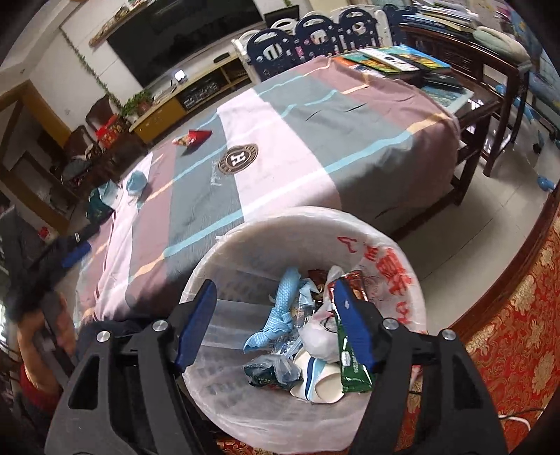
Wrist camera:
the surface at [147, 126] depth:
192.6 centimeters
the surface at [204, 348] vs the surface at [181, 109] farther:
the surface at [181, 109]
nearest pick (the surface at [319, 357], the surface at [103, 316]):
the surface at [319, 357]
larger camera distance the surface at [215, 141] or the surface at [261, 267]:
the surface at [215, 141]
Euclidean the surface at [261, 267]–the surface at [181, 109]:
235.8 centimeters
